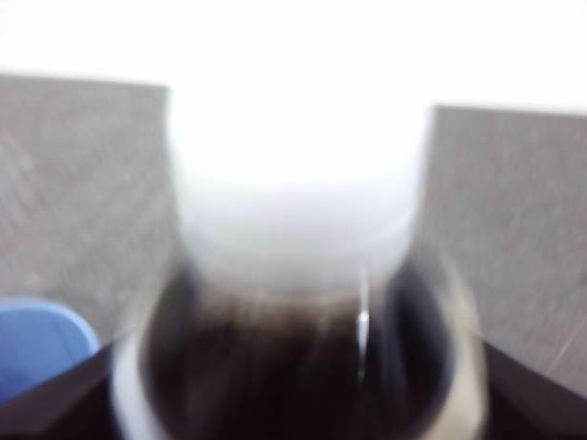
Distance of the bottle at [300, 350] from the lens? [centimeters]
roughly 28 centimeters
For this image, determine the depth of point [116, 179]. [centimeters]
roughly 41 centimeters
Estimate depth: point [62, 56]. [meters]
roughly 0.60 meters
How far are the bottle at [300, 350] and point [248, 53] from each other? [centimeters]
roughly 40 centimeters
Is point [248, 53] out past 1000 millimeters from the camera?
nope
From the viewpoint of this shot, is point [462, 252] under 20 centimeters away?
nope
